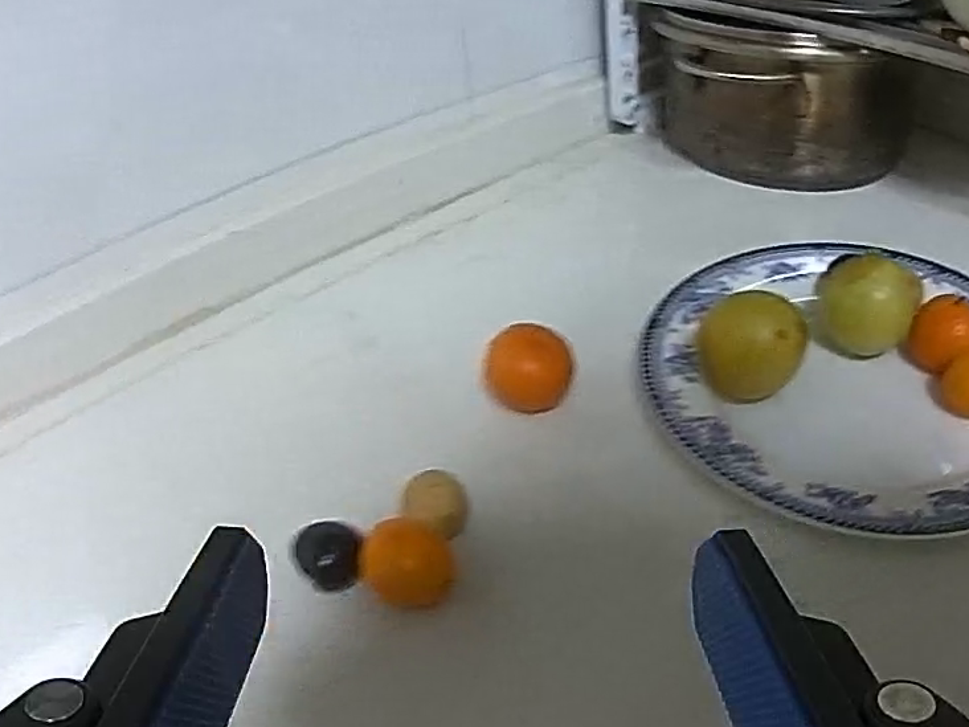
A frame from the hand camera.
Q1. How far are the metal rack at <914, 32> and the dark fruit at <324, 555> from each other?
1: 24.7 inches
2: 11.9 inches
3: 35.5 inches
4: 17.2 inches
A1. 4

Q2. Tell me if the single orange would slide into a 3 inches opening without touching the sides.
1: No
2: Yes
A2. 2

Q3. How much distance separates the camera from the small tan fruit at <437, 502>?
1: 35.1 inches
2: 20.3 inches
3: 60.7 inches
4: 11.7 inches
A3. 4

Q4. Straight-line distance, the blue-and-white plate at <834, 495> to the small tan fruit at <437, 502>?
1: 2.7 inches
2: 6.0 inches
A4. 2

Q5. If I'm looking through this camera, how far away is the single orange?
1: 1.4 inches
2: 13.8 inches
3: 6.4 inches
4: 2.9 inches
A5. 2

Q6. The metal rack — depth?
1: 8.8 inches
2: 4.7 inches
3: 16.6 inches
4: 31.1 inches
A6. 3

